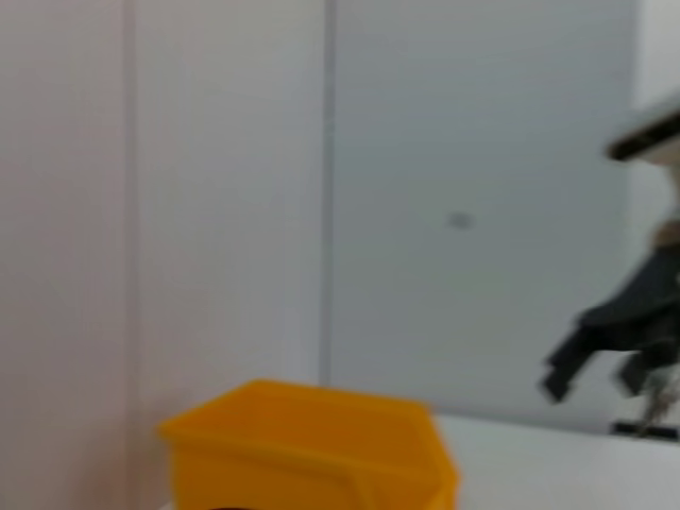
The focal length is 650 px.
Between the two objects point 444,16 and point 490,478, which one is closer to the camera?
point 490,478

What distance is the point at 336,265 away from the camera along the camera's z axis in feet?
3.10

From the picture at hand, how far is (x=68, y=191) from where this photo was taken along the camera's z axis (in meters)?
0.53

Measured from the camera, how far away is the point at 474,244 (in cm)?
87.0

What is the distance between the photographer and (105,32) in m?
0.56

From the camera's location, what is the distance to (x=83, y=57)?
54.2cm

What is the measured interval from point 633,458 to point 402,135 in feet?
1.61

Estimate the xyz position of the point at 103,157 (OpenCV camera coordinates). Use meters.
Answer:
(-0.199, -0.087, 0.566)

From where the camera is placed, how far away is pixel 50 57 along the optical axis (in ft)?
1.68

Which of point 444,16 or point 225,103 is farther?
point 444,16

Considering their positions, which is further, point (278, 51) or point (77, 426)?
point (278, 51)

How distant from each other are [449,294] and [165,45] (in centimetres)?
48.5

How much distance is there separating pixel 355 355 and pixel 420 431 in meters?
0.40

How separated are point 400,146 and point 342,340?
0.962 feet

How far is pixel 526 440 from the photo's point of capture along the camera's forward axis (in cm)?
79.3

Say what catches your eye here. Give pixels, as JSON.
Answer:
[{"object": "yellow bin", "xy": [309, 447]}]

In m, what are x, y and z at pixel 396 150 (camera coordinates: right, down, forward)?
(0.089, -0.150, 0.899)

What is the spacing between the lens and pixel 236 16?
0.74 meters
